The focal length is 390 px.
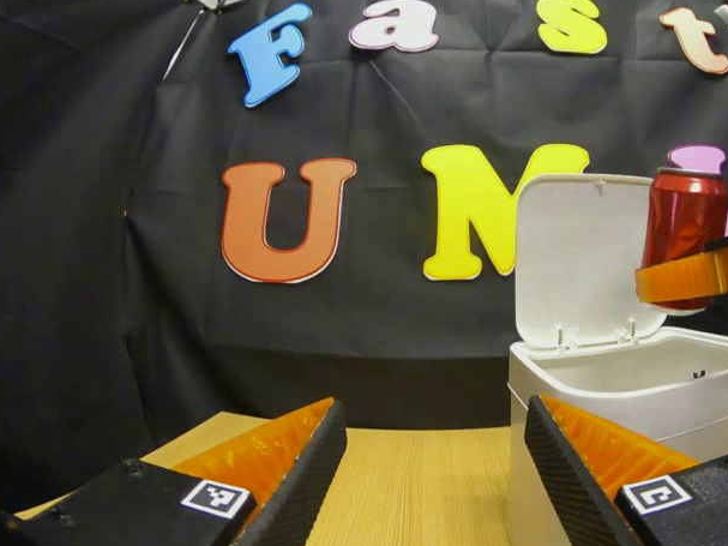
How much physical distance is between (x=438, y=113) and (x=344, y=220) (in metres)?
0.32

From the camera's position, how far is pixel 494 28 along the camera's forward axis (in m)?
0.68

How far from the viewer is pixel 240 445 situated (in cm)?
11.2

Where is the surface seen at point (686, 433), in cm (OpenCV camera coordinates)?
(19.5, 12.6, 15.9)

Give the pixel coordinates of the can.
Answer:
(685, 216)

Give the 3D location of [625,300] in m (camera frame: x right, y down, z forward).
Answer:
(0.265, 0.038, 0.327)

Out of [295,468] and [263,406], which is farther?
[263,406]

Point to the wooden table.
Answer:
[422, 537]

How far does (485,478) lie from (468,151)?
2.168 feet

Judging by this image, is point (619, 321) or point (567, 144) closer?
point (619, 321)

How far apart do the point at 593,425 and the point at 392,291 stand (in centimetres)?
61.1

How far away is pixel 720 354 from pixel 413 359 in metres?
0.53

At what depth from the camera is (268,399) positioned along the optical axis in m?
0.75

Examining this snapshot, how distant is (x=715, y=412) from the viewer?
0.15 meters

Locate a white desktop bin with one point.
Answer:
[637, 391]

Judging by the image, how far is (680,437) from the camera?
0.16m

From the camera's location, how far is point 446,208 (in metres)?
0.70

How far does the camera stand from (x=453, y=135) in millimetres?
710

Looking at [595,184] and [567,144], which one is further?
[567,144]

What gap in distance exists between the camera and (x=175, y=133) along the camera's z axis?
0.76 m
